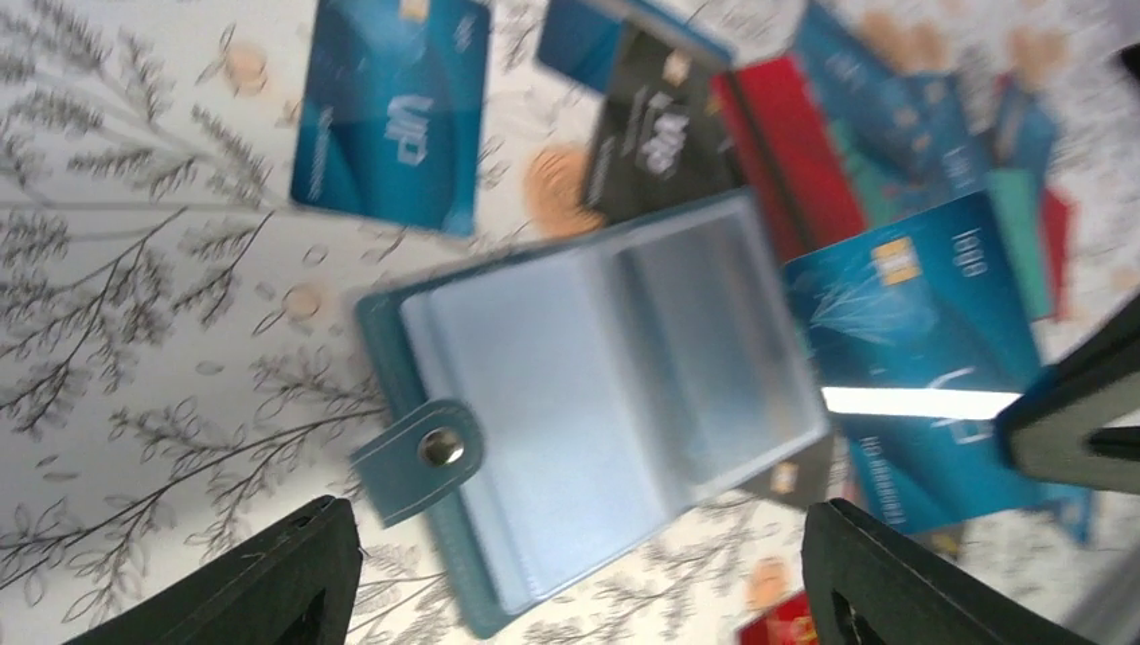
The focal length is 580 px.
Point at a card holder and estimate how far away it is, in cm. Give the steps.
Pixel: (606, 346)
Edges: (551, 249), (650, 536)
Size in the image = √((650 - 551)² + (536 - 249)²) = 304 px
Real size ≈ 9.8 cm
Depth = focal length · real size / size in the image = 580 · 9.8 / 304 = 18.7 cm
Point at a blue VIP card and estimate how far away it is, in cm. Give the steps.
Pixel: (386, 161)
Edges: (303, 104), (480, 119)
Size in the image = √((480 - 303)² + (119 - 104)²) = 178 px
Real size ≈ 5.3 cm
Depth = focal length · real size / size in the image = 580 · 5.3 / 178 = 17.3 cm
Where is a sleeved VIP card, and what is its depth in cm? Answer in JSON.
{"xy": [663, 164], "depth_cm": 22.2}
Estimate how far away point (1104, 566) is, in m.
0.331
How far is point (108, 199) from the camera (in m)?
0.143
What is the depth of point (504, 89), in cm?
19.8
